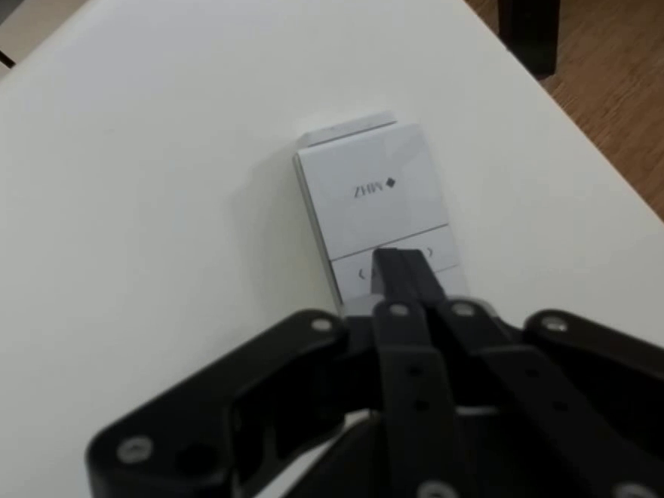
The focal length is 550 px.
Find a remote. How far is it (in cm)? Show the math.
Pixel: (376, 196)
Edge pixels: (314, 232), (443, 197)
Apparent size = sqrt((443 - 314)**2 + (232 - 197)**2) = 134 px
True size ~ 4.4 cm
Distance = focal length * true size / apparent size = 550 * 4.4 / 134 = 18.1 cm
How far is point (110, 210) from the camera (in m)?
0.180
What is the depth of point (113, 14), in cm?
18.2
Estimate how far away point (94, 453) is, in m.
0.082
